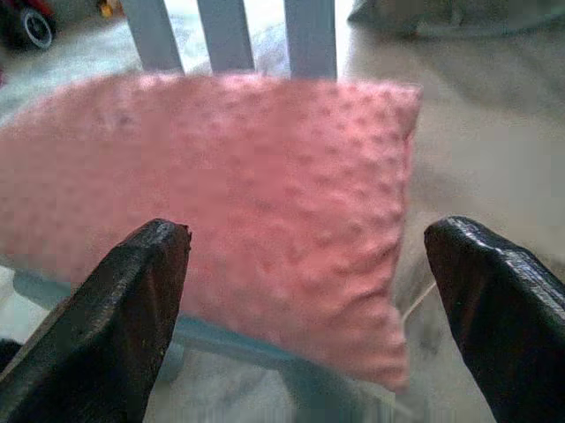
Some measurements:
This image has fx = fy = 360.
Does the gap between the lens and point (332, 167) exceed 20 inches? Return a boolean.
False
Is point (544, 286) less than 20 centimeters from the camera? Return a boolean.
True
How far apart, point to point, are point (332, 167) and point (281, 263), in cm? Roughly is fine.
Looks like 7 centimeters.
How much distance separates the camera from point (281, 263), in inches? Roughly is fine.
The camera is 8 inches from point (281, 263).
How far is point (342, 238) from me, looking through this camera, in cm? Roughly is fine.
Point (342, 238) sits about 20 centimeters away.
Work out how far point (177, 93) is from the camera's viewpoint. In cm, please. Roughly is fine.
Point (177, 93) sits about 29 centimeters away.
